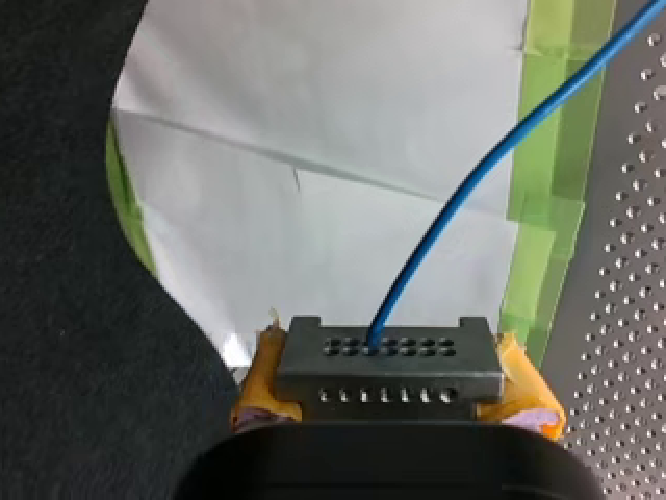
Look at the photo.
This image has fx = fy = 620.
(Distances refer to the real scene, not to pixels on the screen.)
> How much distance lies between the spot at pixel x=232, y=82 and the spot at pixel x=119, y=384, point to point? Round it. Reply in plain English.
The Euclidean distance from the spot at pixel x=232, y=82 to the spot at pixel x=119, y=384 measures 31 centimeters.
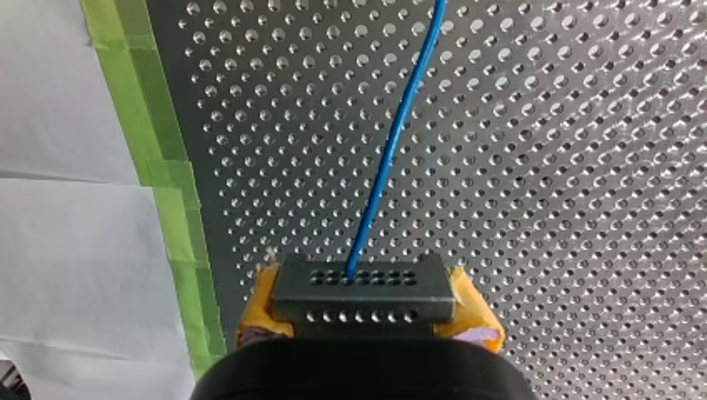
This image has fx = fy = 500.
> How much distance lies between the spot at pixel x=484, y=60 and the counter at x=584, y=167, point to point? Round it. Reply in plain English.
The Euclidean distance from the spot at pixel x=484, y=60 to the counter at x=584, y=167 measures 12 centimeters.
